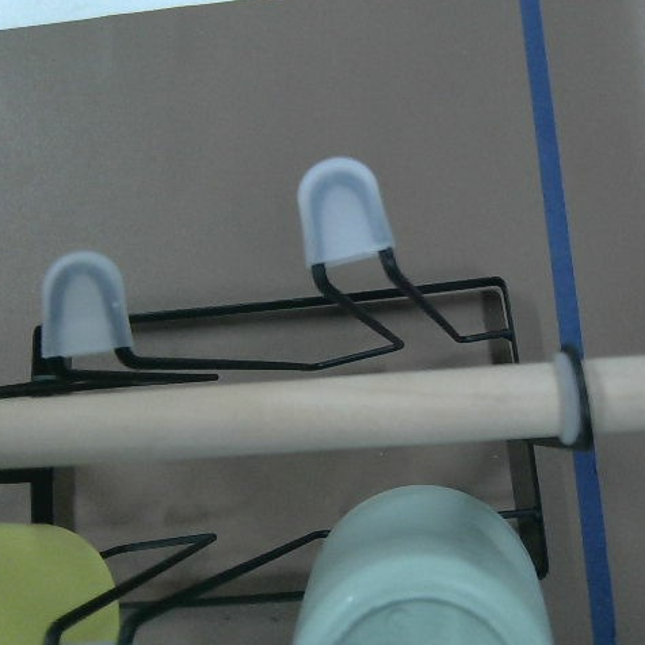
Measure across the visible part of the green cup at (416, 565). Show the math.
Real size ≈ 6.1 cm
Endpoints: (315, 565), (531, 565)
Size in the image = 531 − 315 = 216 px
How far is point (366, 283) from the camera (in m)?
0.31
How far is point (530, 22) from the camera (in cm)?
32.8
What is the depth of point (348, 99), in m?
0.33
